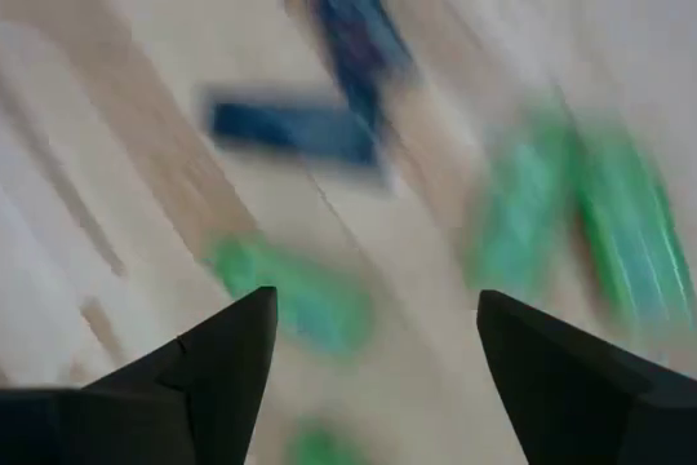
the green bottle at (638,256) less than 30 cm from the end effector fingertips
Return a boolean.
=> True
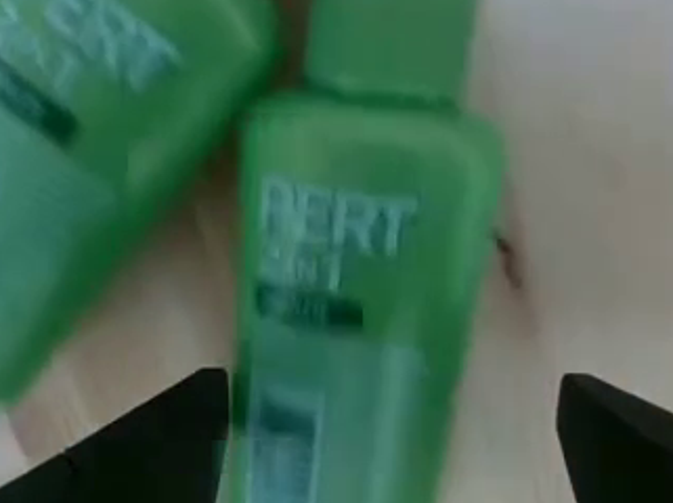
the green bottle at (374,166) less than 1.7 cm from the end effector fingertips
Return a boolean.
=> False
